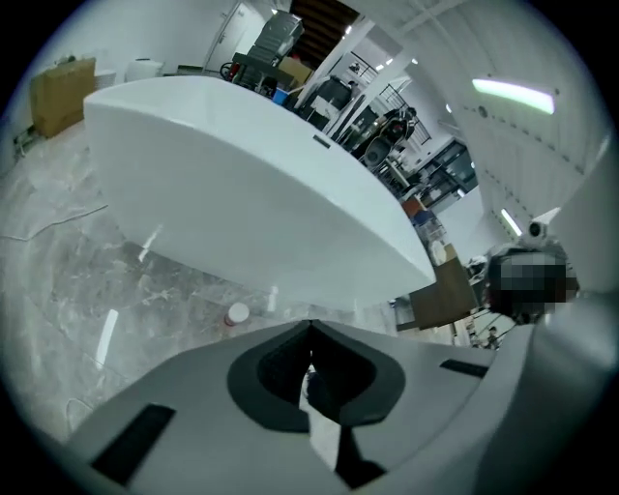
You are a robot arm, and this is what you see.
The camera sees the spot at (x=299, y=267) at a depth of 47.9 cm.
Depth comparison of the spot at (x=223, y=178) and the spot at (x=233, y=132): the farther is the spot at (x=223, y=178).
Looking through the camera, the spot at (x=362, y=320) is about 95.2 cm away.
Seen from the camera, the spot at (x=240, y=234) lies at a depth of 35.8 cm.
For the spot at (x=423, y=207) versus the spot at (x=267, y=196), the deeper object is the spot at (x=423, y=207).
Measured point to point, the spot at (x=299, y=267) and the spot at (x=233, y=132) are 39.7 cm apart.
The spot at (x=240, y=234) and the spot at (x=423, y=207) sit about 398.2 cm from each other.
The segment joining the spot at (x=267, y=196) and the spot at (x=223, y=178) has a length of 8.9 cm.
